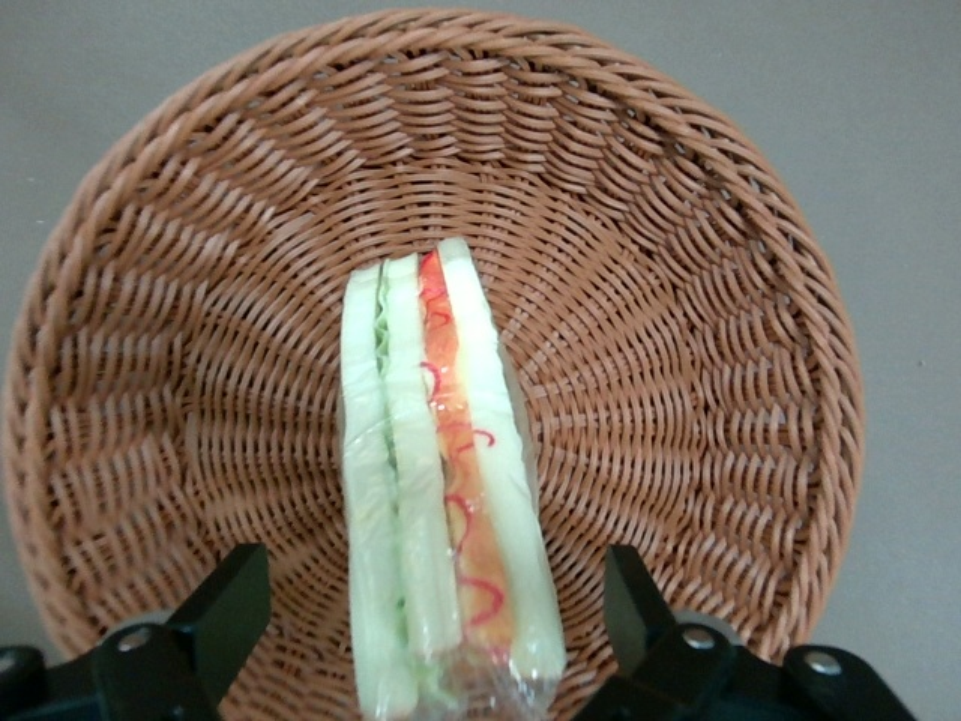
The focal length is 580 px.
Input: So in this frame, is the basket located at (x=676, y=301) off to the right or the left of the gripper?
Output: right
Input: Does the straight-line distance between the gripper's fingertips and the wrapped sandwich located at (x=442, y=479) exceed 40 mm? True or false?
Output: False.
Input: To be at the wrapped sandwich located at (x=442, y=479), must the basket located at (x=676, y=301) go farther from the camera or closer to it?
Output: closer
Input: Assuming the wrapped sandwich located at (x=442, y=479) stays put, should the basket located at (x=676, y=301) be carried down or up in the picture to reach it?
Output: down
